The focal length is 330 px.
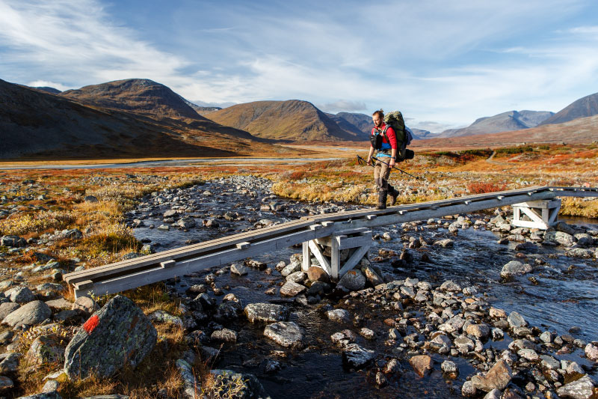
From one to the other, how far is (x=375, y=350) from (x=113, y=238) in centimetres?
1009

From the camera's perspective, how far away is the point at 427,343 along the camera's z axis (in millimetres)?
6840

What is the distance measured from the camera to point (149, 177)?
4503cm

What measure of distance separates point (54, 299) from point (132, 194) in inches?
888

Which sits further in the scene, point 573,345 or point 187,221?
point 187,221

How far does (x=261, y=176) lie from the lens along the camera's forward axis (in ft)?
161

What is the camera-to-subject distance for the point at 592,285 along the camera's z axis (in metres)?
9.80

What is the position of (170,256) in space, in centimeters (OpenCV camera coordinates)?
(-289, 127, 737)

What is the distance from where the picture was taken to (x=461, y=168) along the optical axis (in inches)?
1962

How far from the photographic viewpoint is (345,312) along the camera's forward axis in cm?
823

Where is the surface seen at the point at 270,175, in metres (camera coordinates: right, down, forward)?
(-4.22, -3.60, 49.56)

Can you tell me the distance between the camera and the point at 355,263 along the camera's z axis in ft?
34.2

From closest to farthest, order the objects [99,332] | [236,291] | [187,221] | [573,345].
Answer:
[99,332], [573,345], [236,291], [187,221]

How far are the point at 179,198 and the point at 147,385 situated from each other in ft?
79.0

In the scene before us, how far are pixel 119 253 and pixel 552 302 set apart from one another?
12.5 meters

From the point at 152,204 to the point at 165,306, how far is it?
18639mm

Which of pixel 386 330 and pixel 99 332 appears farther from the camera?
pixel 386 330

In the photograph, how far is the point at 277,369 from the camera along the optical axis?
6.14m

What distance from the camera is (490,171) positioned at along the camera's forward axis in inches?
1668

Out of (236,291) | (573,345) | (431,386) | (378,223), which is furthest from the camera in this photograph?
(378,223)

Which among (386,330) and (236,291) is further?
(236,291)

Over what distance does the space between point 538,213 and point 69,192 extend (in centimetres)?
3193

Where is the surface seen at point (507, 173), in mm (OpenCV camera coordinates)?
(24952, -3125, 39281)
